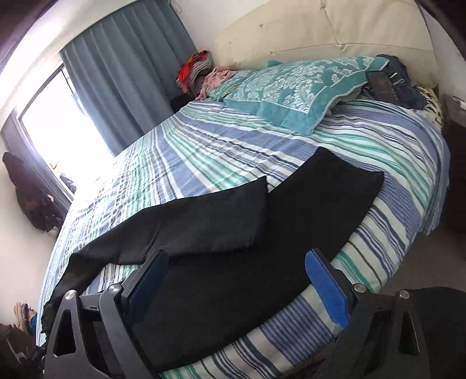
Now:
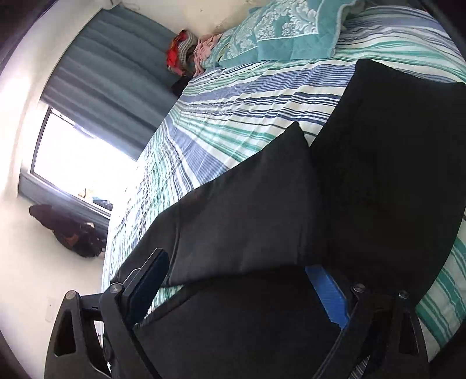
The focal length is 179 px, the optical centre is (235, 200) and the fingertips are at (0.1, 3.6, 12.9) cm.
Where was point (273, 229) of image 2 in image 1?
[235, 231]
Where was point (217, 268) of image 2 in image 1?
[195, 251]
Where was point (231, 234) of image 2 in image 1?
[206, 232]
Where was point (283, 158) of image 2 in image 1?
[250, 196]
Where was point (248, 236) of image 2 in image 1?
[220, 234]
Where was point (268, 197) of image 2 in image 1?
[237, 215]
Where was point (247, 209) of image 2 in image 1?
[220, 219]
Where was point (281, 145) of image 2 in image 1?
[251, 187]
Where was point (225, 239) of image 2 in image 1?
[202, 234]
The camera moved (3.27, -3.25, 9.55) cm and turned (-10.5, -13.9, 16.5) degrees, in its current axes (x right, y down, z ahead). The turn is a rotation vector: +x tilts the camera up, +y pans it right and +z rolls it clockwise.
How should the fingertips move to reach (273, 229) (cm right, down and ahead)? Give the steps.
In image 1: (235, 231)
Lens distortion: small
Without the rotation = (235, 231) rotated by (10.5, 13.9, -16.5) degrees = (283, 191)
Disparity in y = 191 - 229 = -38 px
Pixels from centre = 191 - 200 = -9 px
Depth = (focal length × move down - pixels from centre × move ahead) / disparity = (179 × (-3.25) - (-9) × 9.55) / (-38) = (-581.75 - (-85.95)) / (-38) = -495.8 / (-38) = 13.0 cm
Right of the camera = (x - centre x) × depth / focal length = (273 - 235) × 13.0 / 179 = 2.8 cm
Down from the camera = (y - centre y) × depth / focal length = (229 - 200) × 13.0 / 179 = 2.1 cm
Offset = (right, down, depth) - fingertips = (2.8, 2.1, 13.0) - (0.1, 3.6, 12.9) = (2.7, -1.5, 0.1) cm
Is that point where the fingertips would close? maybe
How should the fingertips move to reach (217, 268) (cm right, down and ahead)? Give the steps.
In image 1: (195, 251)
Lens distortion: small
Without the rotation = (195, 251) rotated by (10.5, 13.9, -16.5) degrees = (250, 219)
Disparity in y = 219 - 268 = -49 px
Pixels from centre = 219 - 200 = 19 px
Depth = (focal length × move down - pixels from centre × move ahead) / disparity = (179 × (-3.25) - 19 × 9.55) / (-49) = (-581.75 - 181.45) / (-49) = -763.2 / (-49) = 15.6 cm
Right of the camera ≈ -1.7 cm
Down from the camera ≈ 6.2 cm
Offset = (right, down, depth) - fingertips = (-1.7, 6.2, 15.6) - (0.1, 3.6, 12.9) = (-1.8, 2.6, 2.7) cm
Is that point where the fingertips would close? no
